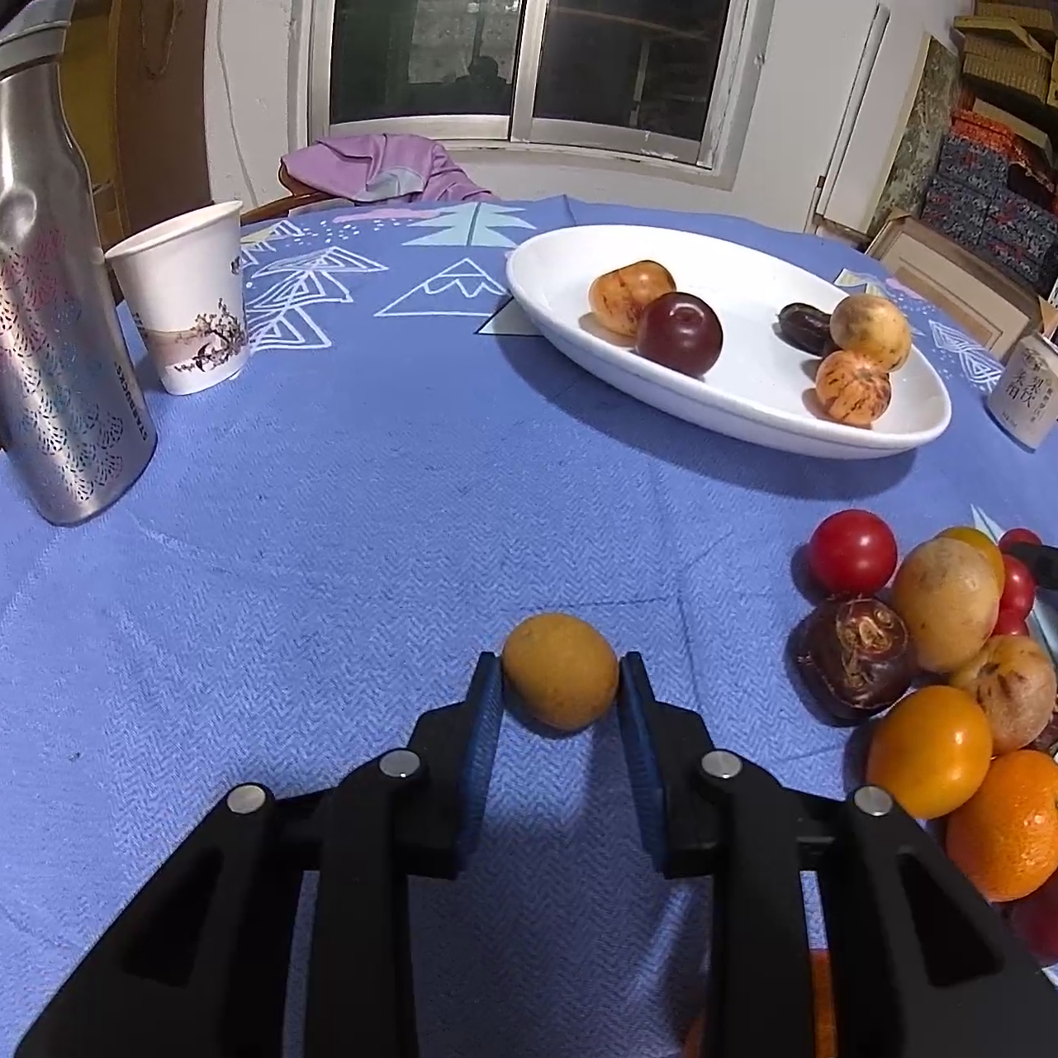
From the camera's point of view, is the purple cloth or the small yellow-brown fruit farther away?
the purple cloth

Guess how far the paper cup is from the lens.
about 6.4 inches

Determine the physical width of the small yellow-brown fruit.
about 1.0 inches

depth of the white oval plate
about 12.5 inches

